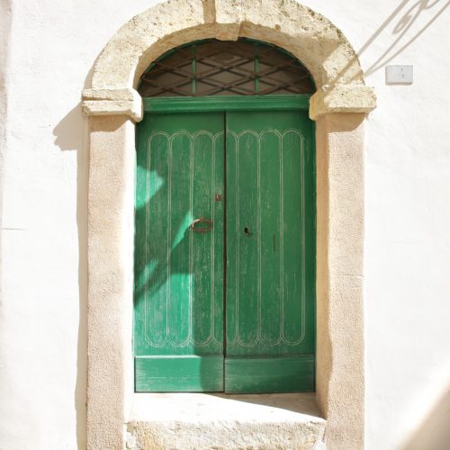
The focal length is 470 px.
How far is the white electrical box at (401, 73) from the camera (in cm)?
333.8
